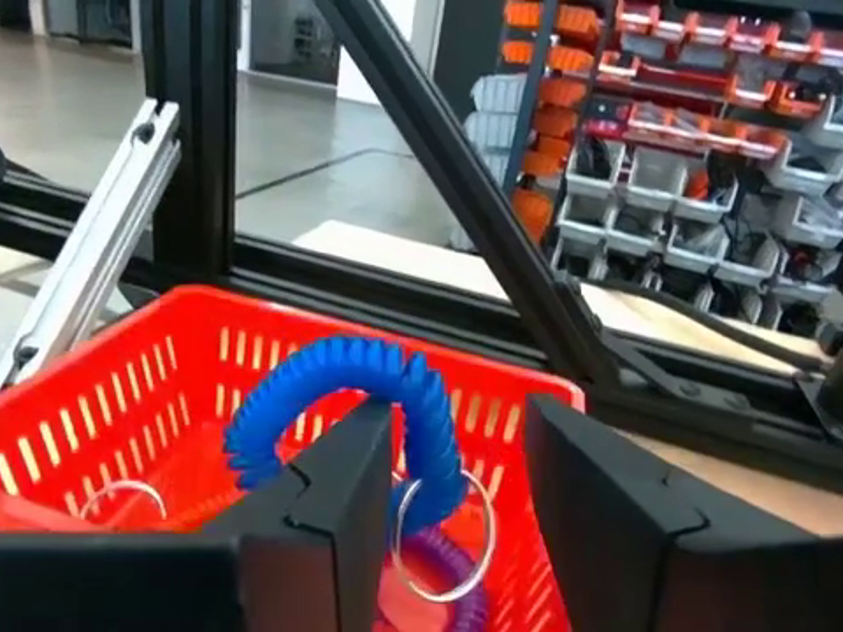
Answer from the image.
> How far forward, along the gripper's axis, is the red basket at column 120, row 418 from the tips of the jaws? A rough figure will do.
7 cm
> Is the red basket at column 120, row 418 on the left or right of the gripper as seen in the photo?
left
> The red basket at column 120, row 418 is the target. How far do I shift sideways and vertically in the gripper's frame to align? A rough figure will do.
left: 10 cm; down: 4 cm
